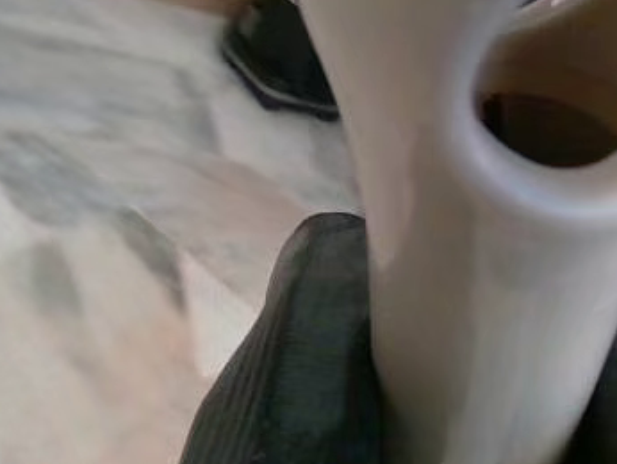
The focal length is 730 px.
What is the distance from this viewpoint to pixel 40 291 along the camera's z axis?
105.1 centimetres

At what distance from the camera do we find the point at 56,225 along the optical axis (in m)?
1.146

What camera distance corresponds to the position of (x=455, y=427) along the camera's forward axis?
0.203 ft

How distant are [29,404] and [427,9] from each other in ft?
3.209

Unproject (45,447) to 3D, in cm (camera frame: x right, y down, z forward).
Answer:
(-30.7, 25.3, 91.4)

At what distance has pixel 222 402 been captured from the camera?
2.71 inches

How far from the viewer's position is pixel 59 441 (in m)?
0.924

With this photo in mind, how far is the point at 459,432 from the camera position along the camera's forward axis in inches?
2.45

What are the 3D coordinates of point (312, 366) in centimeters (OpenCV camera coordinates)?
(0.1, 1.2, 6.7)

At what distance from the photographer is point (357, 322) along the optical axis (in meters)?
0.071

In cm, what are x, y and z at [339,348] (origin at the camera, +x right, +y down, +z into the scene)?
(0.3, 1.1, 6.9)

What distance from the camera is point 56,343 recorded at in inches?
39.63

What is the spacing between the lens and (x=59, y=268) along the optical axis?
1092 millimetres
